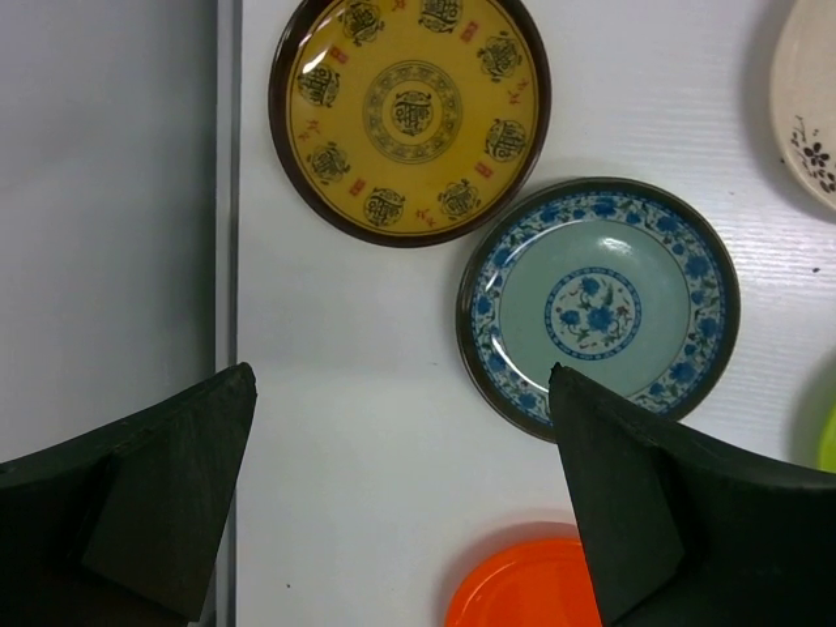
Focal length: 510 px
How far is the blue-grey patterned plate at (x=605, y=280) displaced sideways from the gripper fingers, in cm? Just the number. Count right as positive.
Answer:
11.0
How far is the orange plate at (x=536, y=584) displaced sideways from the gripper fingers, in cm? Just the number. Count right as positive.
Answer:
7.9
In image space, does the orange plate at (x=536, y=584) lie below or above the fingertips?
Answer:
Below
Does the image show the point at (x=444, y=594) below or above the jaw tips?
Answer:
Below
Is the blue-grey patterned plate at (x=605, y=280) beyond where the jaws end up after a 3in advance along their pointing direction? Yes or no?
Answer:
Yes
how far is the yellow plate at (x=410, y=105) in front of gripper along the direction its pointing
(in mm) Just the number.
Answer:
187
